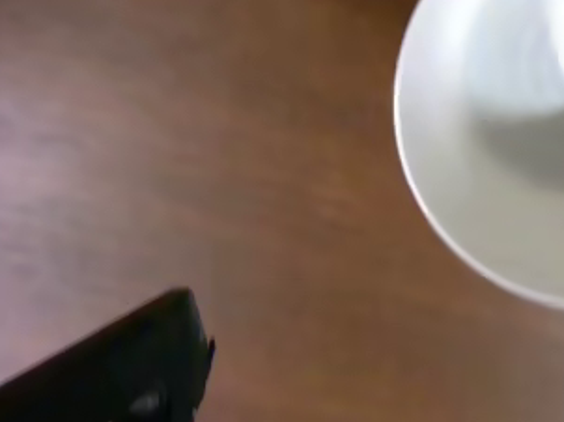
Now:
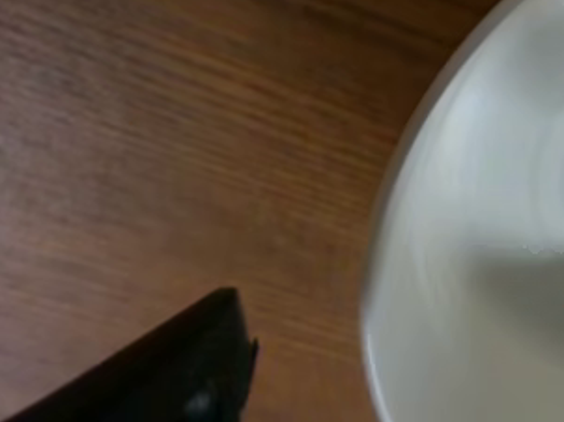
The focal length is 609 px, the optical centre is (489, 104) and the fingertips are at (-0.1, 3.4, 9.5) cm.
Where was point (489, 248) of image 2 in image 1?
[485, 114]
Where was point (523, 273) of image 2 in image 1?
[509, 130]
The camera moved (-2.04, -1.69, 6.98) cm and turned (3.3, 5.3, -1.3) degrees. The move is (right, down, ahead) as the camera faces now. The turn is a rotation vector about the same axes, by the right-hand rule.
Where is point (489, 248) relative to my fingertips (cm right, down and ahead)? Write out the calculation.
Match in image 1: (485, 114)
Lens distortion: small
Without the rotation = (485, 114) rotated by (-3.3, -5.3, 1.3) degrees = (428, 149)
Disparity in y = 149 - 248 = -99 px
Pixels from centre = 149 - 104 = 45 px
Depth = (focal length × move down - pixels from centre × move ahead) / disparity = (609 × (-1.69) - 45 × 6.98) / (-99) = (-1029.21 - 314.1) / (-99) = -1343.31 / (-99) = 13.6 cm
Right of the camera = (x - centre x) × depth / focal length = (489 - 489) × 13.6 / 609 = 0.0 cm
Down from the camera = (y - centre y) × depth / focal length = (248 - 104) × 13.6 / 609 = 3.2 cm
Offset = (right, down, depth) - fingertips = (0.0, 3.2, 13.6) - (-0.1, 3.4, 9.5) = (0.1, -0.2, 4.1) cm
Between the fingers? no
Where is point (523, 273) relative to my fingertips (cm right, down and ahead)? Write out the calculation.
Match in image 1: (509, 130)
Lens distortion: small
Without the rotation = (509, 130) rotated by (-3.3, -5.3, 1.3) degrees = (452, 165)
Disparity in y = 165 - 273 = -108 px
Pixels from centre = 165 - 104 = 61 px
Depth = (focal length × move down - pixels from centre × move ahead) / disparity = (609 × (-1.69) - 61 × 6.98) / (-108) = (-1029.21 - 425.78) / (-108) = -1454.99 / (-108) = 13.5 cm
Right of the camera = (x - centre x) × depth / focal length = (523 - 489) × 13.5 / 609 = 0.8 cm
Down from the camera = (y - centre y) × depth / focal length = (273 - 104) × 13.5 / 609 = 3.7 cm
Offset = (right, down, depth) - fingertips = (0.8, 3.7, 13.5) - (-0.1, 3.4, 9.5) = (0.9, 0.3, 4.0) cm
Between the fingers? no
